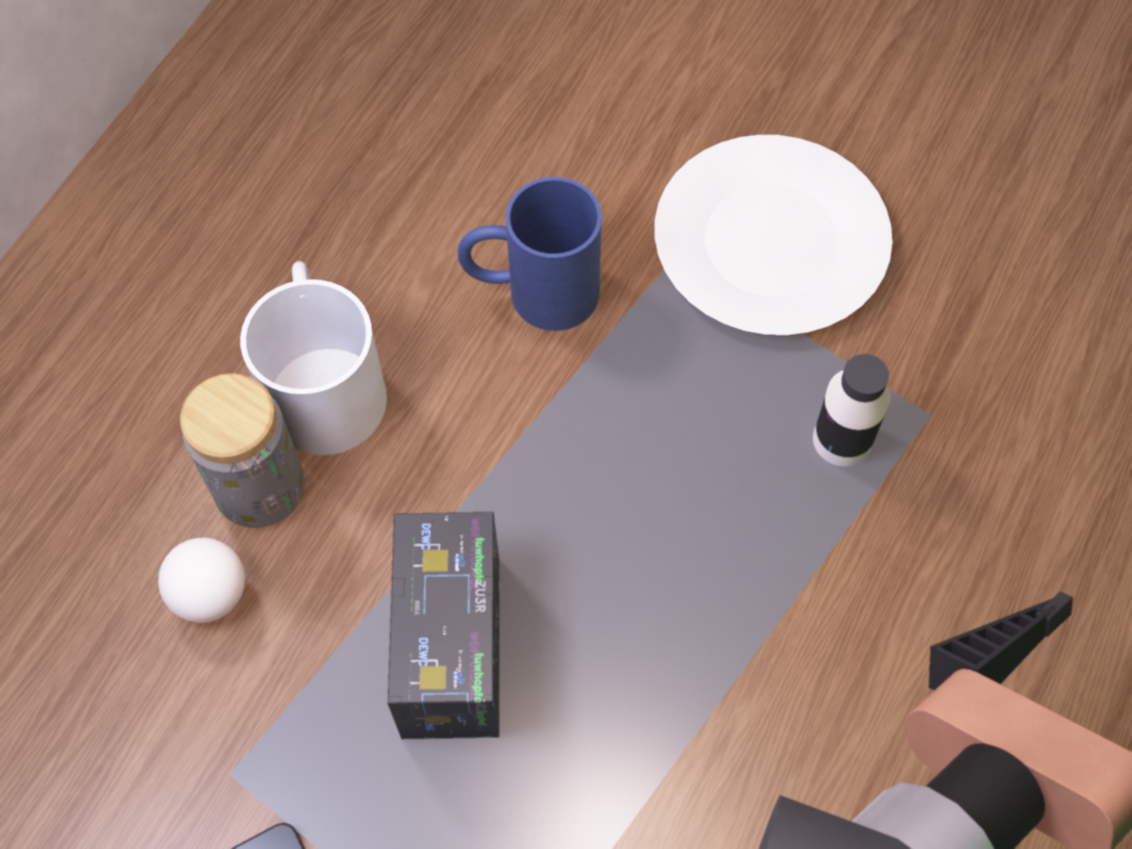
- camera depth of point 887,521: 109.0 cm
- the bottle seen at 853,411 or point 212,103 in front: the bottle seen at 853,411
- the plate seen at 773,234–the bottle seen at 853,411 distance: 20.7 cm
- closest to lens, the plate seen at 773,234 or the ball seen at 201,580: the ball
